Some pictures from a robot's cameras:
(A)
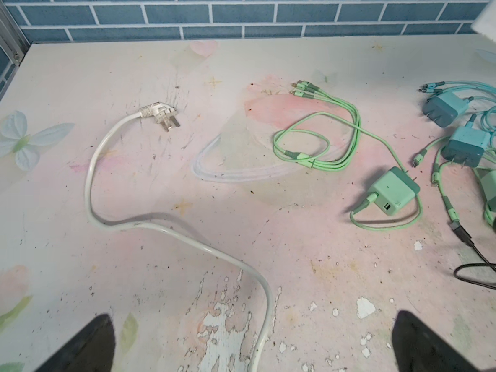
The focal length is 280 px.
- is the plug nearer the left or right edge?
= left
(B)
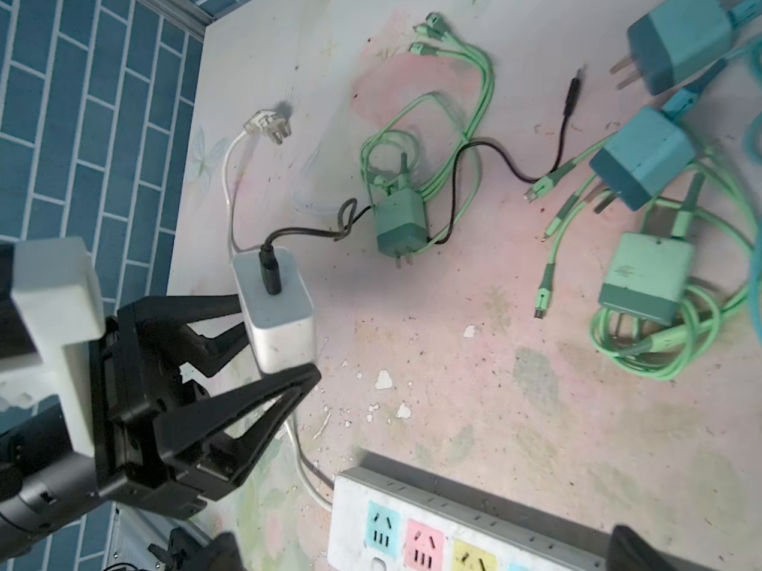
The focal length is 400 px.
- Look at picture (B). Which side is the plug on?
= right
